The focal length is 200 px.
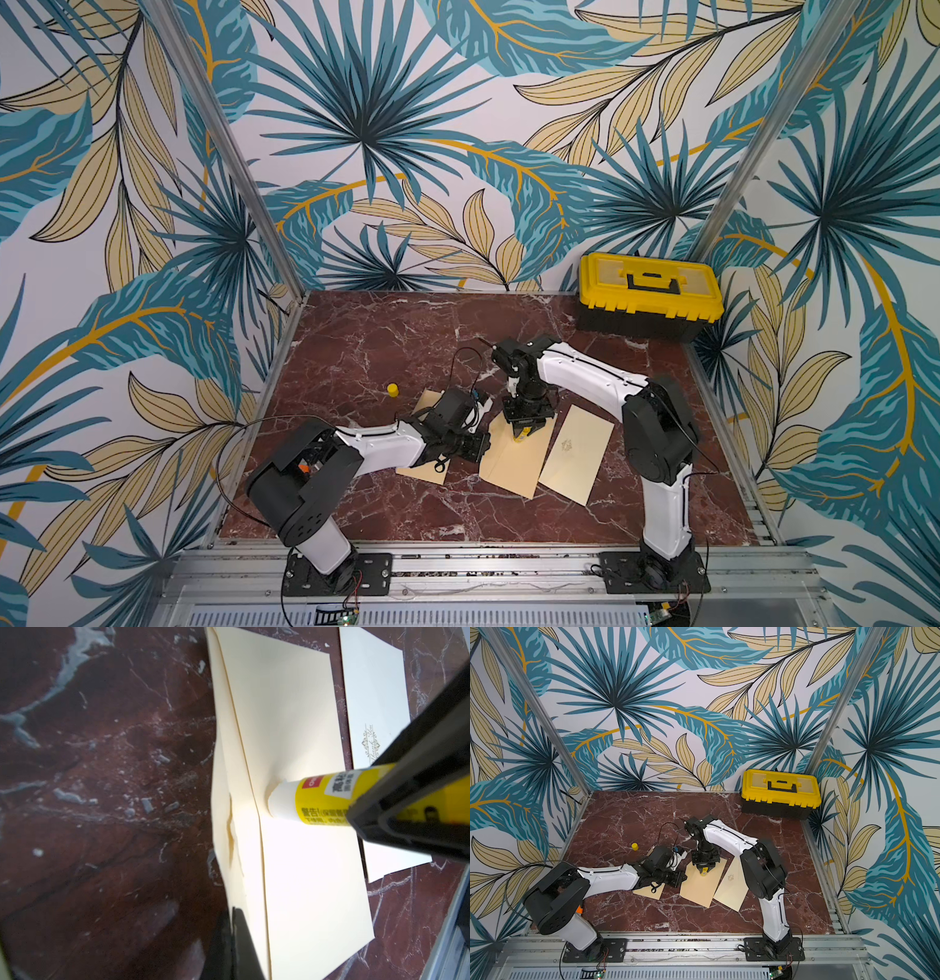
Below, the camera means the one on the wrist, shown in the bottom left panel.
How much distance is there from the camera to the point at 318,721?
0.530 feet

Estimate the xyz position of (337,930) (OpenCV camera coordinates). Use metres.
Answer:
(0.074, 0.086, 0.152)

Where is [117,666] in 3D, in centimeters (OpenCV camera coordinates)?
(-5.8, -6.2, 9.8)

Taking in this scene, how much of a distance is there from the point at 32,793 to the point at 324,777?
0.420 ft

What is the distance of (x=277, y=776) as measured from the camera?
0.451 ft

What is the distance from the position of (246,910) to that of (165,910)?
4.6 cm

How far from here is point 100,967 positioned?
0.282ft

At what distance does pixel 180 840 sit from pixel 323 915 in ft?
0.372

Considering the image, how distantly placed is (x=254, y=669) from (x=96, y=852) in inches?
5.33

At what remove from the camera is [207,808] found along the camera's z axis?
11.4 cm

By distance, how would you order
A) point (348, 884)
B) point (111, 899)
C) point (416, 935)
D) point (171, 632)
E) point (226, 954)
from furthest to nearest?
point (416, 935)
point (348, 884)
point (171, 632)
point (111, 899)
point (226, 954)

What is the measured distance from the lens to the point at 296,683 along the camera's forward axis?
15.3 centimetres

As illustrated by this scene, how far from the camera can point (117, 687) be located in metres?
0.097

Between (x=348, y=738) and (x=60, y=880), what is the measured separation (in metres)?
0.213

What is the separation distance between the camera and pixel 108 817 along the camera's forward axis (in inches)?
3.60

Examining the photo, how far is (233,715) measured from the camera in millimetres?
126

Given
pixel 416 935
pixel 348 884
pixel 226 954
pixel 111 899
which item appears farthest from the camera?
pixel 416 935

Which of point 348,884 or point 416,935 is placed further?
point 416,935

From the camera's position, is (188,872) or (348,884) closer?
(188,872)

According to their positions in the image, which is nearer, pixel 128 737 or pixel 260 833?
pixel 128 737

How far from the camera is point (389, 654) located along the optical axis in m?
0.224

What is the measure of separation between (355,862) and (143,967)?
15.9 cm

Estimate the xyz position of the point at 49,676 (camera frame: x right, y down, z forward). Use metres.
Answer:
(-0.080, -0.051, 0.085)
